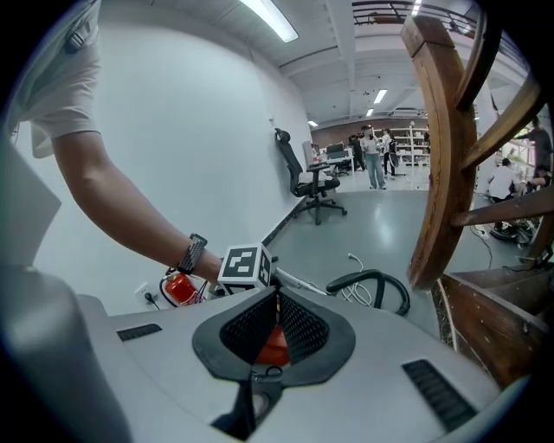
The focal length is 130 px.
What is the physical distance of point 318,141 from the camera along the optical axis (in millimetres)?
5280

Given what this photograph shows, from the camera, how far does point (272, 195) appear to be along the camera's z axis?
1379 mm

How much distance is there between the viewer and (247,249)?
20.6 cm

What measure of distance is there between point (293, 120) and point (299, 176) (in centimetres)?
133.5

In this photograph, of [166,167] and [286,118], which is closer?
[166,167]

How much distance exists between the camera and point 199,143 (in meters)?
0.669

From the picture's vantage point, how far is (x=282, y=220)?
5.157 ft

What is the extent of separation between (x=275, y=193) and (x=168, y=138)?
3.588ft

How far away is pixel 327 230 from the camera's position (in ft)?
4.337

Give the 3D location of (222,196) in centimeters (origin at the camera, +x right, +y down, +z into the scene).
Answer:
(-38.8, -18.2, 85.2)

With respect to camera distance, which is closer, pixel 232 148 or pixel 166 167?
pixel 166 167

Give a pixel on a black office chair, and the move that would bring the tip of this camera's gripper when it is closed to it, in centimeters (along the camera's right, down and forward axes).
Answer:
[312, 187], offset (36.4, -44.4, 127.0)

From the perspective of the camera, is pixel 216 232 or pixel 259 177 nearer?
pixel 216 232

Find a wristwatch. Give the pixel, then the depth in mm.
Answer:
[190,253], 193 mm

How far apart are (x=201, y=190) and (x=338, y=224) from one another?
51.98 inches

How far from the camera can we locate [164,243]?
0.544 ft

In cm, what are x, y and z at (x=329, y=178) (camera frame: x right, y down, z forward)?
(54.2, -48.2, 132.6)

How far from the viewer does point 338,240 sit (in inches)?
44.71

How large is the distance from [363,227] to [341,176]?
12.620 feet
